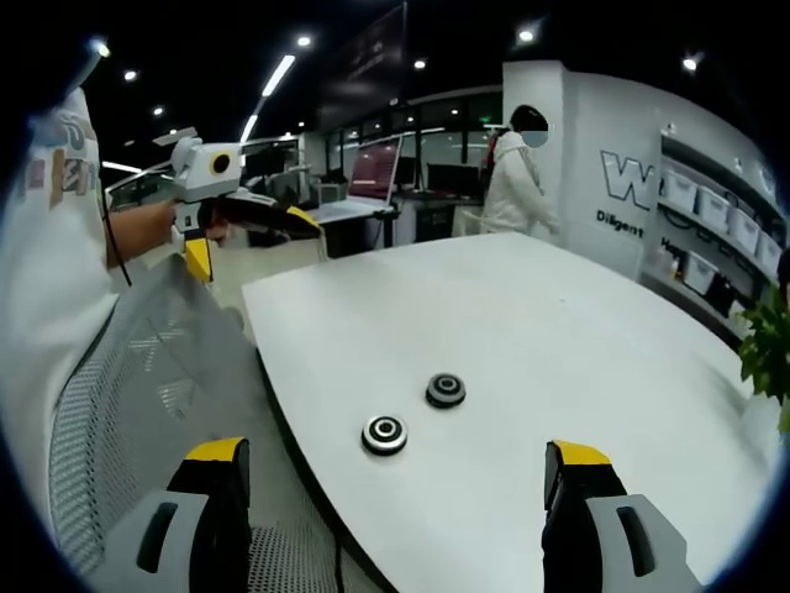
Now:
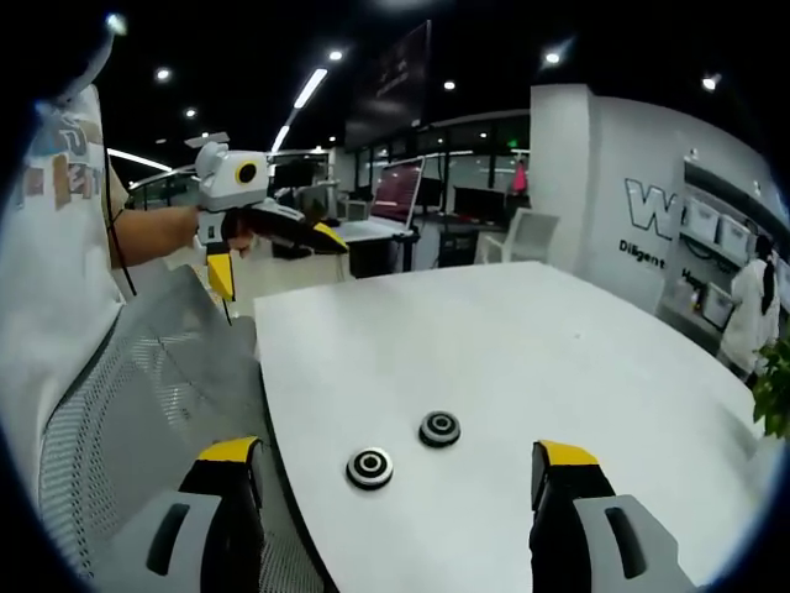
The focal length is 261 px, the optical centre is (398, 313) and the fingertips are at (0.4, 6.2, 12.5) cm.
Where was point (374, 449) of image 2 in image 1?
[388, 415]
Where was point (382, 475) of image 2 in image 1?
[398, 439]
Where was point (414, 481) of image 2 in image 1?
[426, 443]
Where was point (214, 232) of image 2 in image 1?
[190, 221]
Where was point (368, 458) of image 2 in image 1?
[383, 424]
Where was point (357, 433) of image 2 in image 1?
[365, 401]
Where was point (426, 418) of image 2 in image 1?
[432, 380]
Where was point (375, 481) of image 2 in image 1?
[392, 445]
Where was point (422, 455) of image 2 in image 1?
[431, 416]
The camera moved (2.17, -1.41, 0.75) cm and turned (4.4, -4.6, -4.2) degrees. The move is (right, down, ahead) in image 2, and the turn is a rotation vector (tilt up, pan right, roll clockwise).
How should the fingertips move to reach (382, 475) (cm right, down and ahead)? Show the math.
In image 1: (398, 439)
Lens distortion: large, but it mostly cancels out here
Without the rotation = (398, 439) rotated by (-4.4, 4.6, 4.2) degrees = (409, 465)
Shift in x = 409 − 382 = 27 px
Pixels from centre = 409 − 398 = 11 px
Depth = (focal length × move right − pixels from centre × move ahead) ÷ shift = (261 × 2.17 − 11 × 0.75) ÷ 27 = (566.37 − 8.25) ÷ 27 = 558.12 ÷ 27 = 20.7 cm
Right of the camera ≈ -1.4 cm
Down from the camera ≈ 14.9 cm
From the fingertips = (right, down, depth) − fingertips = (-1.4, 14.9, 20.7) − (0.4, 6.2, 12.5) = (-1.8, 8.7, 8.2) cm
Between the fingers? no
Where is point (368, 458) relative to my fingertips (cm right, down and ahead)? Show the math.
In image 1: (383, 424)
Lens distortion: large, but it mostly cancels out here
Without the rotation = (383, 424) rotated by (-4.4, 4.6, 4.2) degrees = (395, 447)
Shift in x = 395 − 368 = 27 px
Pixels from centre = 395 − 398 = -3 px
Depth = (focal length × move right − pixels from centre × move ahead) ÷ shift = (261 × 2.17 − (-3) × 0.75) ÷ 27 = (566.37 − (-2.25)) ÷ 27 = 568.62 ÷ 27 = 21.1 cm
Right of the camera ≈ -2.7 cm
Down from the camera ≈ 13.3 cm
From the fingertips = (right, down, depth) − fingertips = (-2.7, 13.3, 21.1) − (0.4, 6.2, 12.5) = (-3.1, 7.1, 8.6) cm
Between the fingers? no
